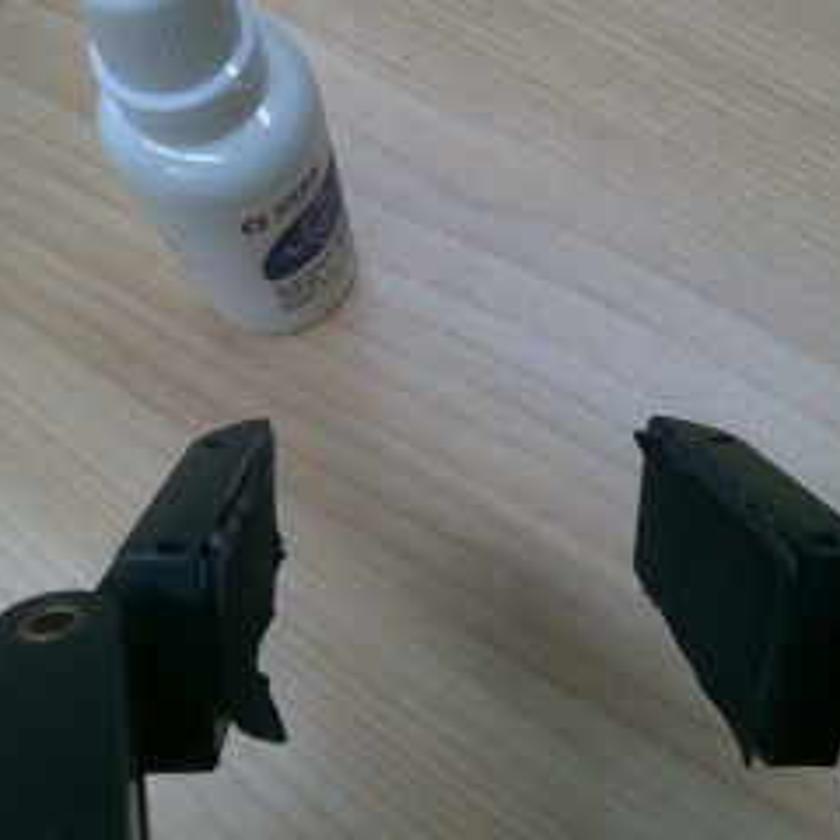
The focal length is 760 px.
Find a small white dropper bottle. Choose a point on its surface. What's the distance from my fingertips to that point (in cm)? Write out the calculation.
Where the fingertips would meet: at (454, 464), depth ≈ 11.2 cm
Small white dropper bottle: at (232, 166), depth ≈ 9.8 cm
Ahead = object depth - fingertip depth = 9.8 - 11.2 = -1.4 cm
Right of the fingertips ≈ -3.0 cm
Down from the fingertips ≈ -3.9 cm
Straight-line distance = √(ahead² + right² + down²) = √((-1.4)² + (-3.0)² + (-3.9)²) = 5.1 cm
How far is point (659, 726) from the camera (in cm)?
12.6
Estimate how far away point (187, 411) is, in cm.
14.3
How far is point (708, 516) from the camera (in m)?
0.079
